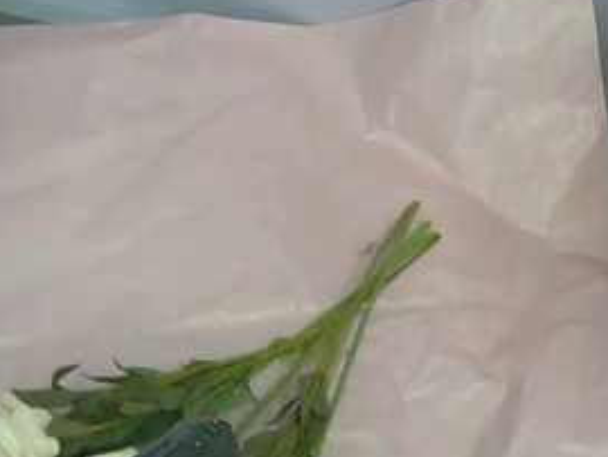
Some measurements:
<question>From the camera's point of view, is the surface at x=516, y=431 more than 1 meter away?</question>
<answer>no</answer>
